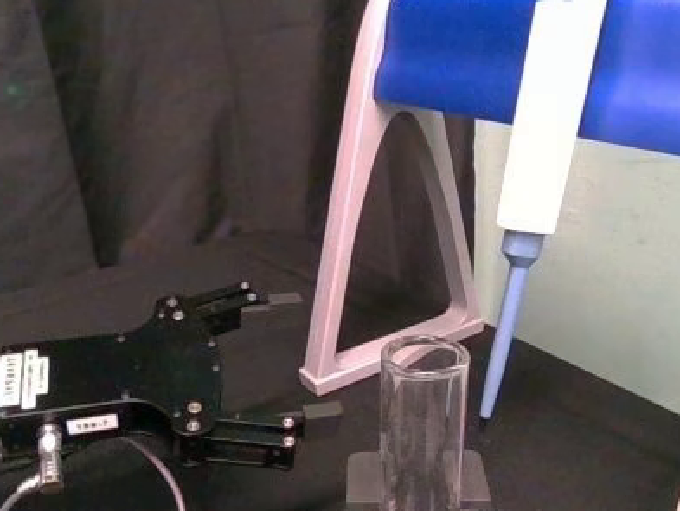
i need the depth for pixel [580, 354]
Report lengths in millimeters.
912
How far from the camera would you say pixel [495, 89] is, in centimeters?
36.2
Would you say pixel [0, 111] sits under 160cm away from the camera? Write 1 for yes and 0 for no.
1
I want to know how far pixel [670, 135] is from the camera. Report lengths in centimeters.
28.1
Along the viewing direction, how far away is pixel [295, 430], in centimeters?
31.5
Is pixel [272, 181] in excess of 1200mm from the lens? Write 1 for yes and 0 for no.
0
